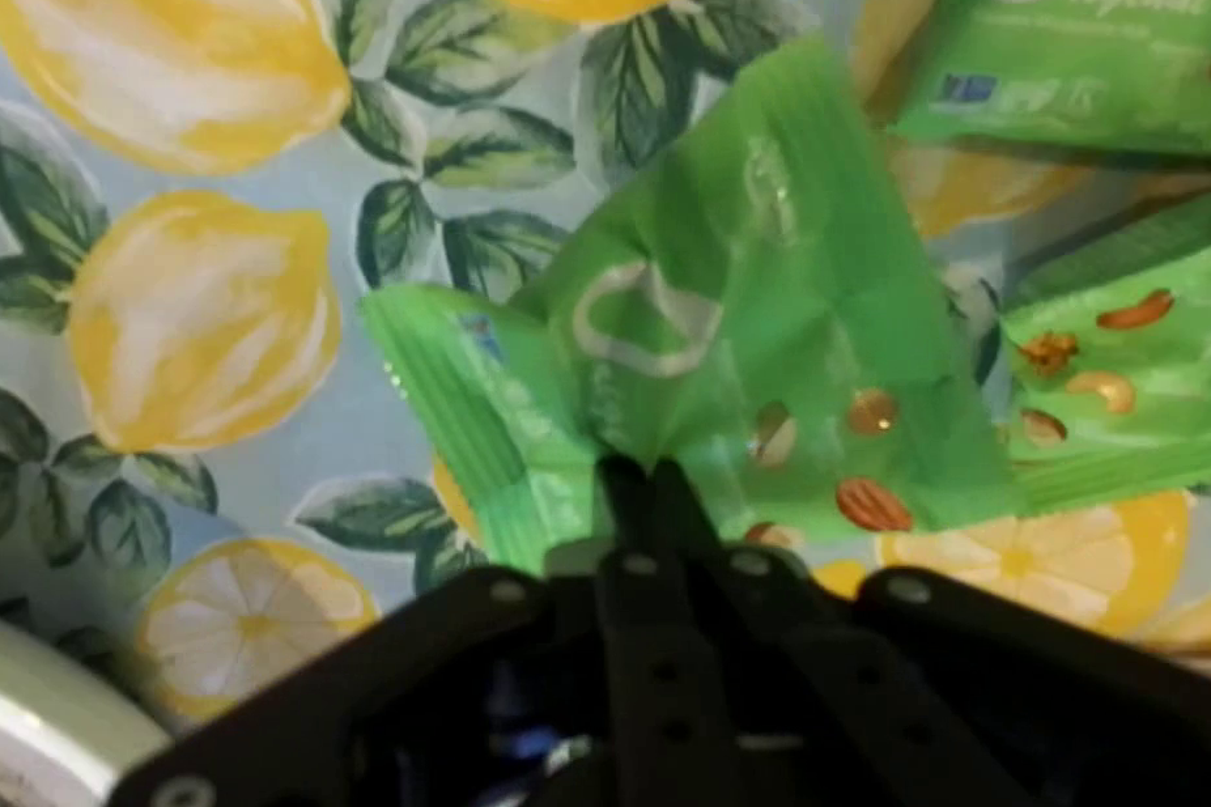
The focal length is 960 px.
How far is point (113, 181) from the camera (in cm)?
24.4
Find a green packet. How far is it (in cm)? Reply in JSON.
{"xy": [1104, 43], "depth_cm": 18.5}
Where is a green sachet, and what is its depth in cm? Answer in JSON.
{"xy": [1156, 322], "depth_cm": 19.8}
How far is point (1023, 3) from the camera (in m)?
0.182
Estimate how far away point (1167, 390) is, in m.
0.202
